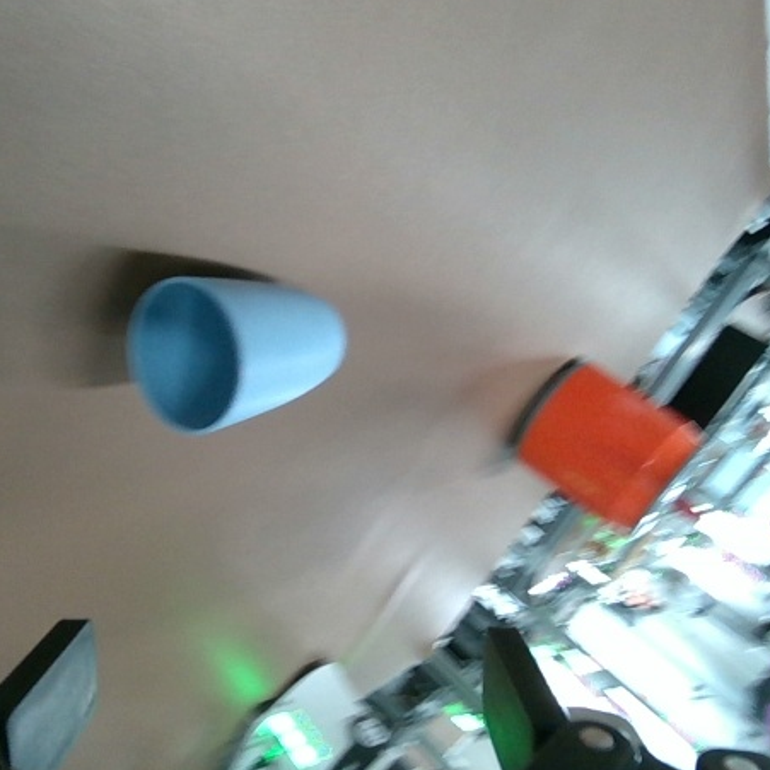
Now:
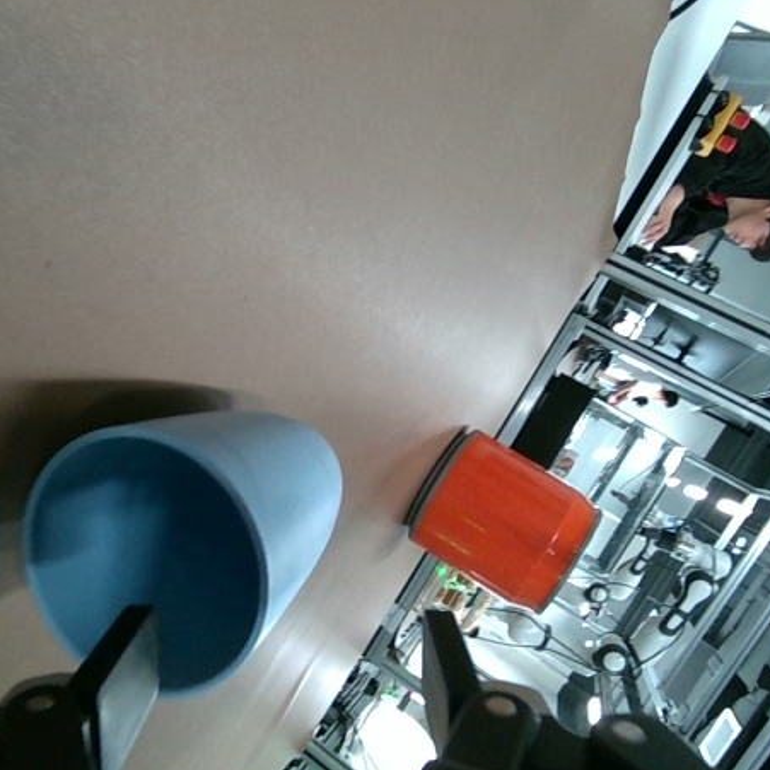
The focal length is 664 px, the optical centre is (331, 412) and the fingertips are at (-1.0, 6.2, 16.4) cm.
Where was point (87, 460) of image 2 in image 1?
[165, 296]
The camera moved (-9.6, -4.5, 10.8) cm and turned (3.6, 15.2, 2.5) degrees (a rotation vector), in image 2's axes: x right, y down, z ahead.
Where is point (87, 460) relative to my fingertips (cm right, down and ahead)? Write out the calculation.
Same point in image 1: (165, 296)
Lens distortion: small
Without the rotation = (165, 296) rotated by (-3.6, -15.2, -2.5) degrees = (-43, 340)
Disparity in x = -43 − 87 = -130 px
Pixels from centre = -43 − 331 = -374 px
Depth = (focal length × move right − pixels from centre × move ahead) ÷ disparity = (664 × (-9.6) − (-374) × 10.8) ÷ (-130) = (-6374.4 − (-4039.2)) ÷ (-130) = -2335.2 ÷ (-130) = 18.0 cm
Right of the camera = (x − centre x) × depth ÷ focal length = (87 − 331) × 18.0 ÷ 664 = -6.6 cm
Down from the camera = (y − centre y) × depth ÷ focal length = (460 − 412) × 18.0 ÷ 664 = 1.3 cm
From the fingertips = (right, down, depth) − fingertips = (-6.6, 1.3, 18.0) − (-1.0, 6.2, 16.4) = (-5.6, -4.9, 1.6) cm
Would closing now pinch that exact spot? no
